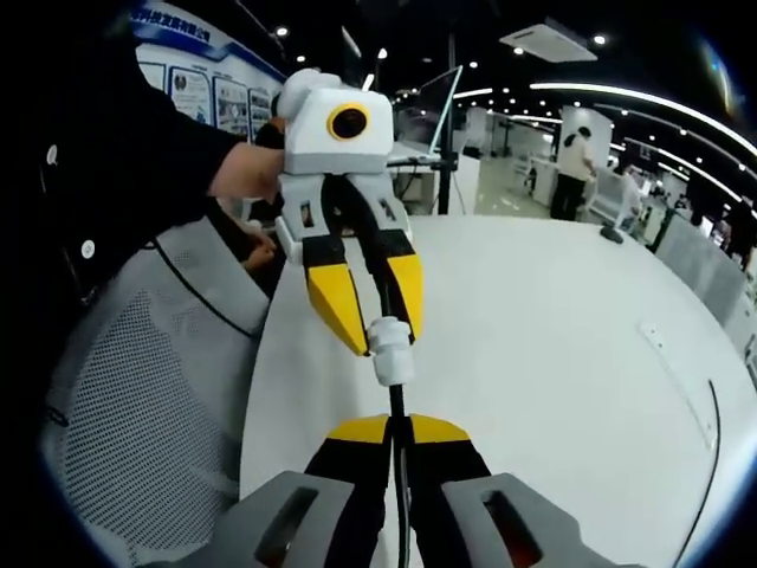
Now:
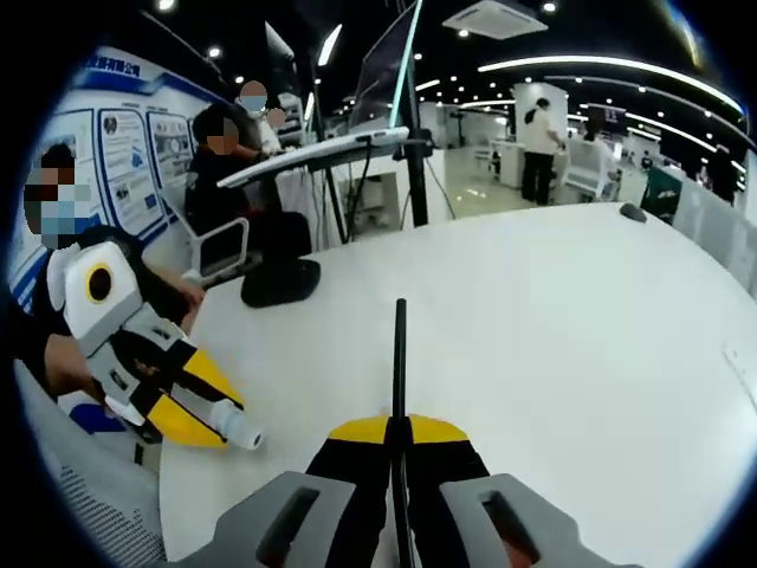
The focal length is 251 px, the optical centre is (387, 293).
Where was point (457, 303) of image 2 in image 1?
[444, 250]
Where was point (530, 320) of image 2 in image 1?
[478, 262]
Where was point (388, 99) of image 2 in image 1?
[431, 135]
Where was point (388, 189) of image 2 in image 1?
[425, 187]
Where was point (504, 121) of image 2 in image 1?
[550, 138]
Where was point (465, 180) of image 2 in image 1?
[500, 190]
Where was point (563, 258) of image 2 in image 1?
[518, 245]
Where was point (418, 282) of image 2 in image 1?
[428, 239]
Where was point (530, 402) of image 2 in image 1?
[464, 285]
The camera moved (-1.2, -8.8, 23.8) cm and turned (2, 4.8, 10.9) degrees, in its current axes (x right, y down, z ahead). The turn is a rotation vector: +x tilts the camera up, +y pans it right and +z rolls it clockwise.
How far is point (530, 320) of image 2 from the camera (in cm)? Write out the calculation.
In image 1: (478, 262)
Lens distortion: too large to triangulate
Estimated depth ≈ 19.1 cm
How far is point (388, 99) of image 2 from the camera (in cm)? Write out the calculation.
In image 1: (431, 135)
Lens distortion: too large to triangulate
Estimated depth ≈ 28.1 cm
